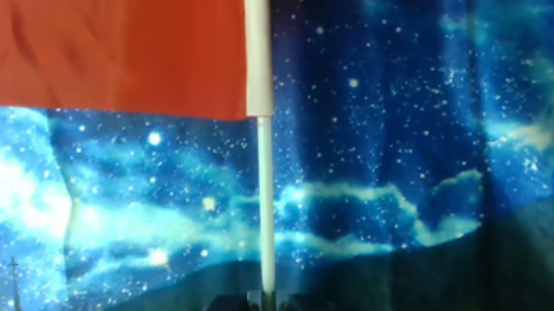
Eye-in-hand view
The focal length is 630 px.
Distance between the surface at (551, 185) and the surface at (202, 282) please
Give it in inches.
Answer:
9 inches
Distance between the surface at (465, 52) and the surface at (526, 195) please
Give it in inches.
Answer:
4 inches
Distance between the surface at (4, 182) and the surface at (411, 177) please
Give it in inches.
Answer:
10 inches
